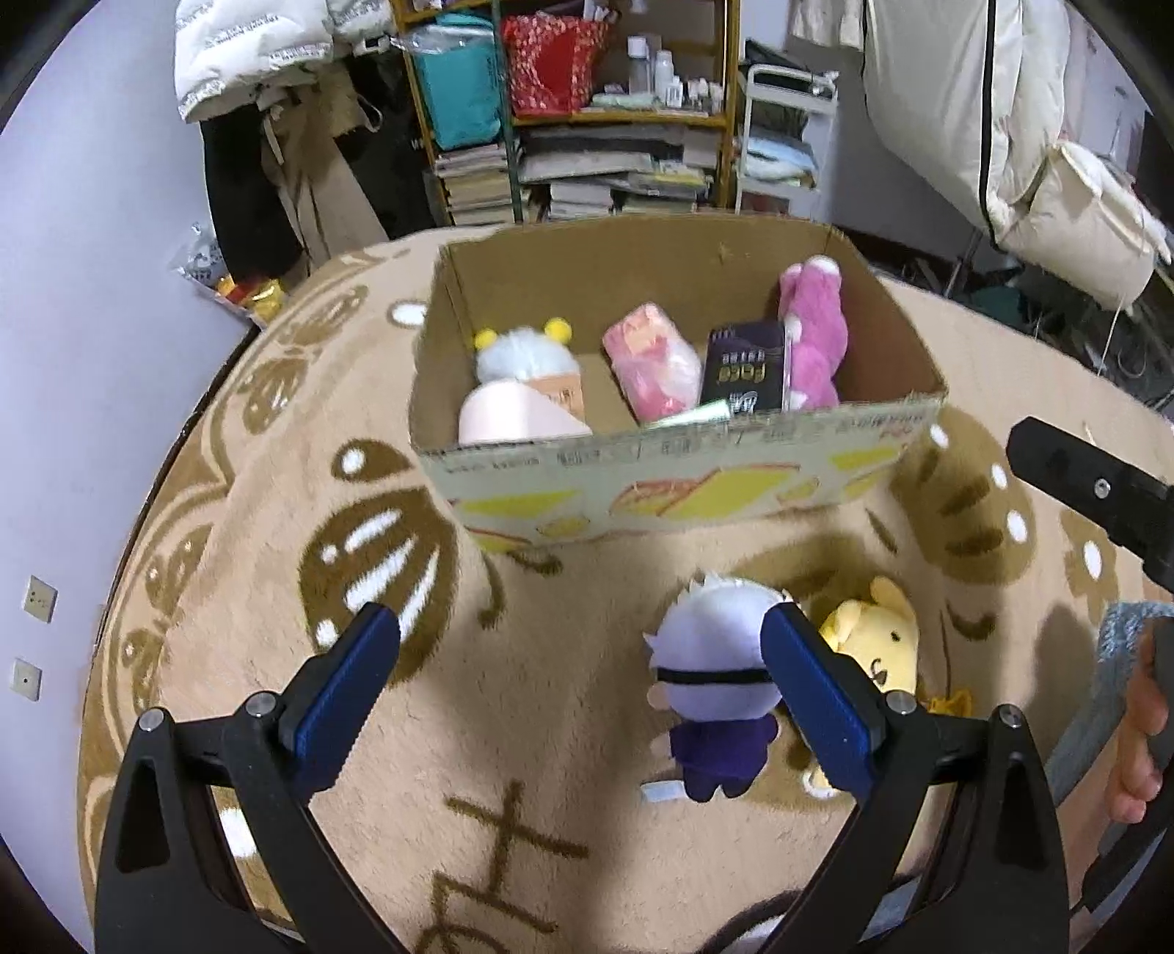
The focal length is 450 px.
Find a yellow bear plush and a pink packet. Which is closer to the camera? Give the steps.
Yellow bear plush: at (877, 643), depth ≈ 17.4 cm
Pink packet: at (650, 364), depth ≈ 26.1 cm
Comparison: 17.4 < 26.1
Closer to the camera: yellow bear plush
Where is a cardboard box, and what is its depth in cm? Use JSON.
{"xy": [683, 489], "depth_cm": 20.3}
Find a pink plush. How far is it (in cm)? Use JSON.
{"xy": [811, 342], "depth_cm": 21.8}
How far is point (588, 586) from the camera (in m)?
0.24
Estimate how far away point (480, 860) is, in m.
0.16
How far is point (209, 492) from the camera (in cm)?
29.6
